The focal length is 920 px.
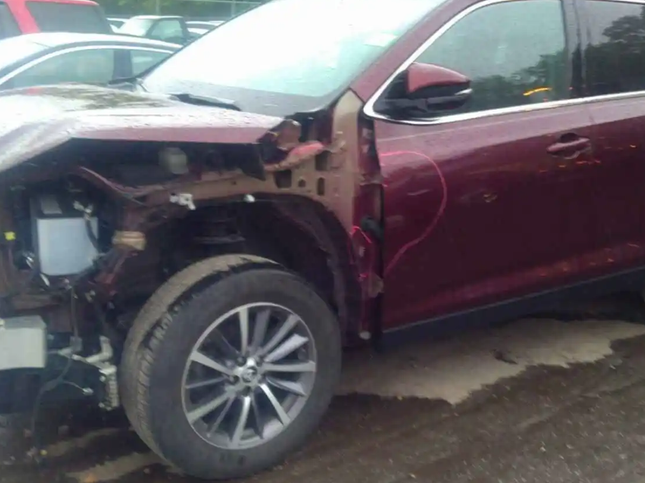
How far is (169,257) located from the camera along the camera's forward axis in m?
3.86

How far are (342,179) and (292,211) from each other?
25cm

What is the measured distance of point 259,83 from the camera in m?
4.33

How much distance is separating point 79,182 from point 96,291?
441 mm

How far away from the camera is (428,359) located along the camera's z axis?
16.7 ft

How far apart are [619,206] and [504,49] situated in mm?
1098

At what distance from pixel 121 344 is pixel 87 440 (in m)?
0.63

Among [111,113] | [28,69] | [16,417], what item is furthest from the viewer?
[28,69]

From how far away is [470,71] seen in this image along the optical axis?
4268 mm

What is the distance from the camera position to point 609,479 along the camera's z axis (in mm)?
3850

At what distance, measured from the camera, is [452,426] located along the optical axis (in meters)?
4.30

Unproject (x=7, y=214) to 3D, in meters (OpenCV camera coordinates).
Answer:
(-1.21, -0.10, 3.57)

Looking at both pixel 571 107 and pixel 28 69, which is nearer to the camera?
pixel 571 107

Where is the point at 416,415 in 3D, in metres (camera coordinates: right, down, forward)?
(0.45, 0.84, 4.40)

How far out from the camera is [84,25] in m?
11.5

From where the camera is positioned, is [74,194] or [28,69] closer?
[74,194]

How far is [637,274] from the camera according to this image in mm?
5105

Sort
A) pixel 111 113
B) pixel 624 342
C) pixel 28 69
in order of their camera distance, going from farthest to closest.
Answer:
1. pixel 28 69
2. pixel 624 342
3. pixel 111 113

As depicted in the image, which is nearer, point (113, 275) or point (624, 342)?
point (113, 275)

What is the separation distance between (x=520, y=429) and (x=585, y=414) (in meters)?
0.40

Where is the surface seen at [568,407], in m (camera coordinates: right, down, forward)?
(1.22, 0.82, 4.53)

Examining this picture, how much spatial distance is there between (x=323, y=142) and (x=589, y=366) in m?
2.22

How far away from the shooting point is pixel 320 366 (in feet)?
12.6
